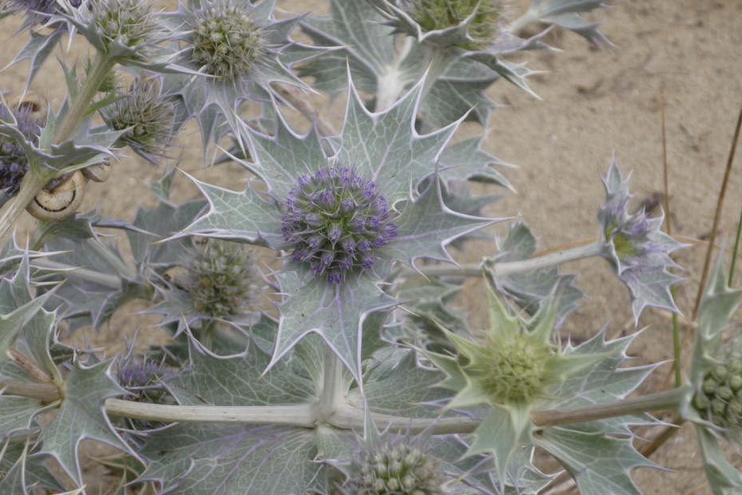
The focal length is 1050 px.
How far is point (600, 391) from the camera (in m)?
0.227
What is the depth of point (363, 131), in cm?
22.8
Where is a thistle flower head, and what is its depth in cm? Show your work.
Location: (636, 247)
Edges: (611, 161), (663, 307)
Span in pixels = √((663 - 611)² + (307 - 161)²) = 155 px
Physical span ≈ 4.1 cm
Distance from the camera = focal length · physical span / span in pixels = 1050 · 4.1 / 155 = 27.8 cm
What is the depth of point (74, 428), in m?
0.212
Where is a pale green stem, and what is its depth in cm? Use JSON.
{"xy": [43, 175], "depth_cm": 22.6}
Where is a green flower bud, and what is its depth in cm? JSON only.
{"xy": [395, 488], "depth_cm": 20.2}
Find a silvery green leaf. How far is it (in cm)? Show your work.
Location: (231, 471)
Edges: (139, 478), (322, 468)
Span in pixels = √((322 - 139)² + (478 - 468)²) = 183 px
Physical span ≈ 4.1 cm
Distance from the camera = focal length · physical span / span in pixels = 1050 · 4.1 / 183 = 23.5 cm
